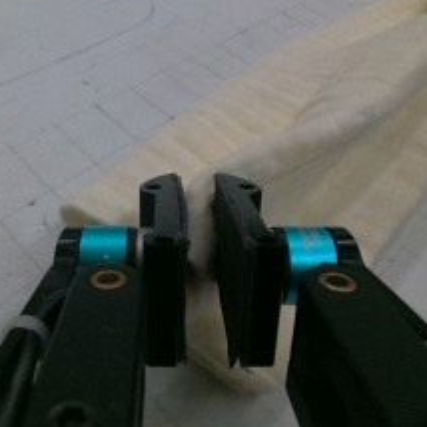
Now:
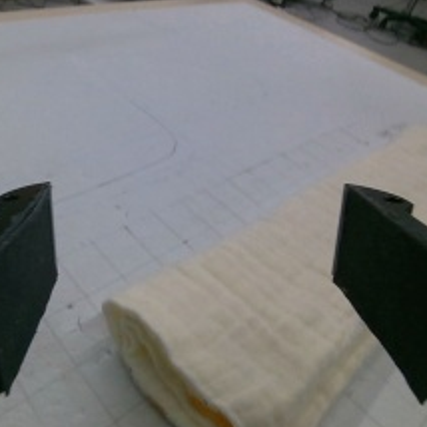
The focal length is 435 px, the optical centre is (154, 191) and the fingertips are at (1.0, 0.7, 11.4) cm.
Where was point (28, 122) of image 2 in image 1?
out of view
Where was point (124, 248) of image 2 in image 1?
[96, 130]
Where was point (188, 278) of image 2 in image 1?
[161, 158]
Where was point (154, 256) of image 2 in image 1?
[134, 136]
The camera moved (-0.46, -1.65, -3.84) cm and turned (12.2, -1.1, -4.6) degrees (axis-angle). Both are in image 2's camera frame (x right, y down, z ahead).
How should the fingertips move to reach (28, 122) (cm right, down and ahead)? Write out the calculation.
In image 1: out of view, so can't triangulate
Depth ≈ 27.5 cm
Right of the camera = (x - centre x) * depth / focal length = (28 - 154) * 27.5 / 435 = -8.0 cm
Down from the camera = (y - centre y) * depth / focal length = (122 - 191) * 27.5 / 435 = -4.4 cm
Offset = (right, down, depth) - fingertips = (-8.0, -4.4, 27.5) - (1.0, 0.7, 11.4) = (-9.0, -5.1, 16.1) cm
If I closed now, would that point be between the fingertips? no
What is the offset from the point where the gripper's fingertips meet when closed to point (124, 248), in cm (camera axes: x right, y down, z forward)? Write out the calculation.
In image 1: (96, 130)
Lens distortion: small
With the camera's turn undone = (96, 130) rotated by (-12.2, 1.1, 4.6) degrees = (106, 219)
Disparity in y = 219 - 248 = -29 px
Pixels from centre = 219 - 191 = 28 px
Depth = (focal length * move down - pixels from centre * move ahead) / disparity = (435 * (-1.65) - 28 * (-3.84)) / (-29) = (-717.75 - (-107.52)) / (-29) = -610.23 / (-29) = 21.0 cm
Right of the camera = (x - centre x) * depth / focal length = (124 - 154) * 21.0 / 435 = -1.4 cm
Down from the camera = (y - centre y) * depth / focal length = (248 - 191) * 21.0 / 435 = 2.8 cm
Offset = (right, down, depth) - fingertips = (-1.4, 2.8, 21.0) - (1.0, 0.7, 11.4) = (-2.4, 2.1, 9.6) cm
If I closed now, would that point be between the fingertips? no
